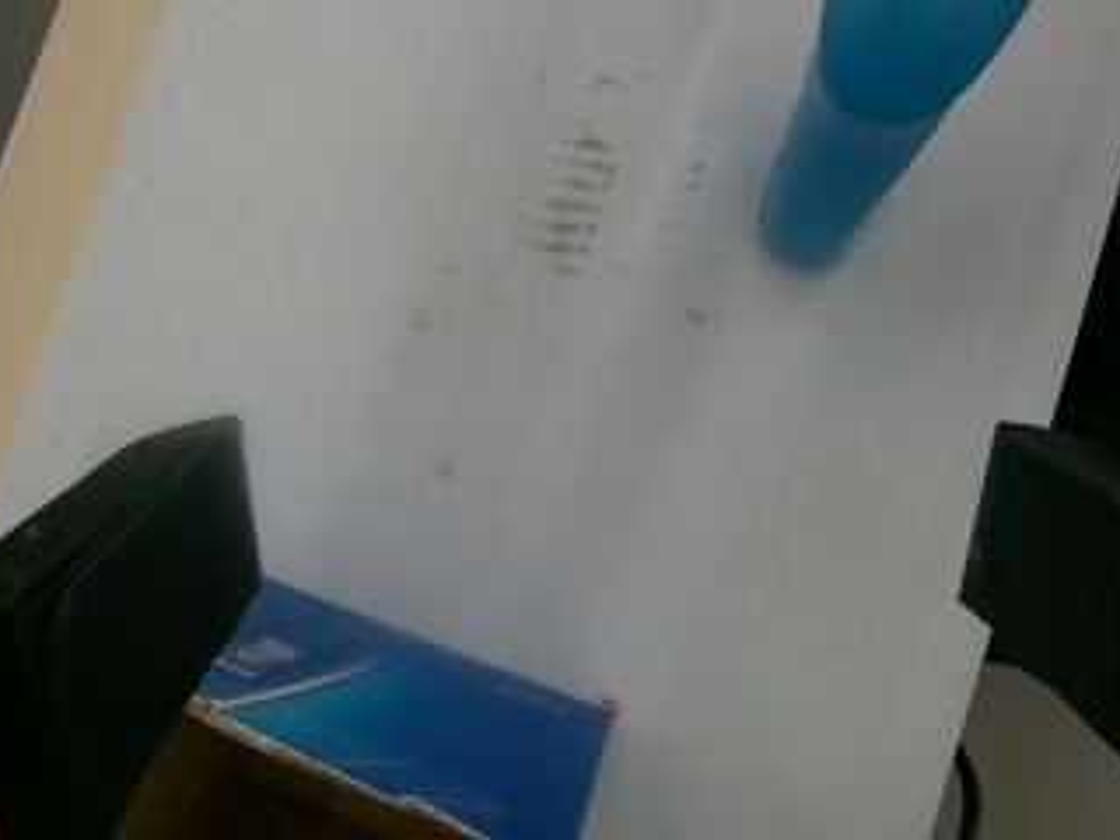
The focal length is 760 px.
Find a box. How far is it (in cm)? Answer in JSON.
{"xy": [404, 712], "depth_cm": 27.0}
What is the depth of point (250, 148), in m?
0.41
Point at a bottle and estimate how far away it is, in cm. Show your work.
Location: (866, 120)
Opposite edges: (814, 60), (921, 144)
Size in the image = sqrt((921 - 814)^2 + (144 - 60)^2) = 136 px
Actual size ≈ 4.3 cm
Distance = focal length * actual size / size in the image = 760 * 4.3 / 136 = 24.0 cm
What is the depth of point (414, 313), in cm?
38.8
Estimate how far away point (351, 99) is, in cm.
40.8
